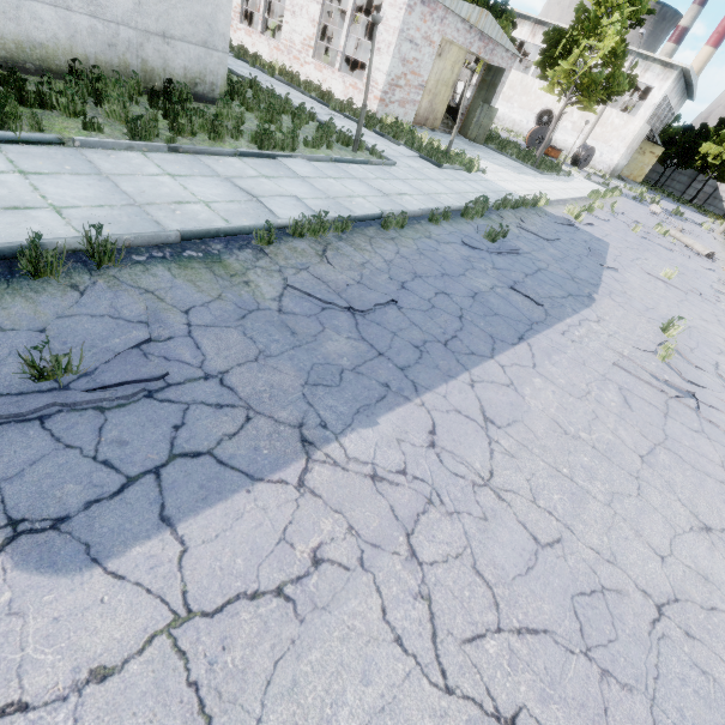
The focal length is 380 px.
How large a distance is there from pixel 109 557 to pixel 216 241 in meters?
4.27

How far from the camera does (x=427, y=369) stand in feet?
15.5

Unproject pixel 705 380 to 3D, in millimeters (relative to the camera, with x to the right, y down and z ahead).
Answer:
(6573, 345, 7240)

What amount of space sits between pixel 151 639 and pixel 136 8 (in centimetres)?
1205

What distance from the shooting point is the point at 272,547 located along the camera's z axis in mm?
2654

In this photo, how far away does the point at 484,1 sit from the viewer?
27.3m

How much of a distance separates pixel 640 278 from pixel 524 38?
4460 centimetres

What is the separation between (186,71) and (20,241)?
884 centimetres

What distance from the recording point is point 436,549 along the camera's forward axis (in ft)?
9.86

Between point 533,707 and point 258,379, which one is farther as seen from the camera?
point 258,379

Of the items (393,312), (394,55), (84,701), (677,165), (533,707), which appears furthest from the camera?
(677,165)

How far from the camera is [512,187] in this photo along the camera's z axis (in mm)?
16624

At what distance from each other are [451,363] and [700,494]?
3.34 metres

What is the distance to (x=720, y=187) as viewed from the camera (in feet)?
167

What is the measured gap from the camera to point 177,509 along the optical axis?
2.65 metres

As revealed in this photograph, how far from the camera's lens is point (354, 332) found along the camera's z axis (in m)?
4.83

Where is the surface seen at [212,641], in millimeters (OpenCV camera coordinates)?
(-842, 1571, 2186)

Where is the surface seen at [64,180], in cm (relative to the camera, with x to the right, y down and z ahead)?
(-415, -253, 539)

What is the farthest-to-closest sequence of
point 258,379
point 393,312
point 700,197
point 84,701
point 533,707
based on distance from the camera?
point 700,197 > point 393,312 > point 258,379 > point 533,707 > point 84,701

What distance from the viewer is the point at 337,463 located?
3.32 metres

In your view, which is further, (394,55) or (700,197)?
(700,197)

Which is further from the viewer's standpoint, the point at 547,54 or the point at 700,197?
the point at 700,197

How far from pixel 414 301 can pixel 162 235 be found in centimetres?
356
